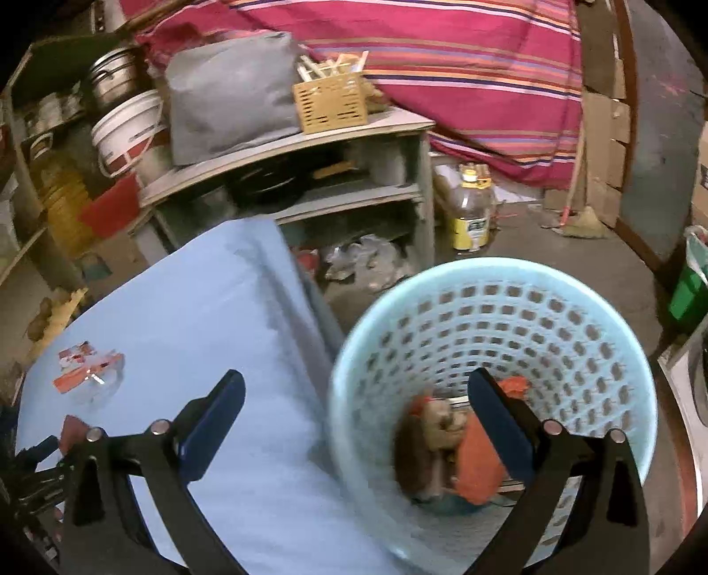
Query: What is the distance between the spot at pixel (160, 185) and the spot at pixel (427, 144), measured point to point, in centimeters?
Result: 76.2 centimeters
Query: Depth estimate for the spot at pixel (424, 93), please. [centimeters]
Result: 72.4 centimeters
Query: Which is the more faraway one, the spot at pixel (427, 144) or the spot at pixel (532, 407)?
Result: The spot at pixel (427, 144)
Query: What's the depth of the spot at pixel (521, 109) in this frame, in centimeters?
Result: 75.4 centimeters
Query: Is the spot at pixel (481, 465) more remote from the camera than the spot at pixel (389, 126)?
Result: No
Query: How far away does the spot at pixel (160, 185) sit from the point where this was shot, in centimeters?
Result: 62.7 centimeters
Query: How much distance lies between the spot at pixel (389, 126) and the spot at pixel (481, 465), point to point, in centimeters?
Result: 60.2 centimeters
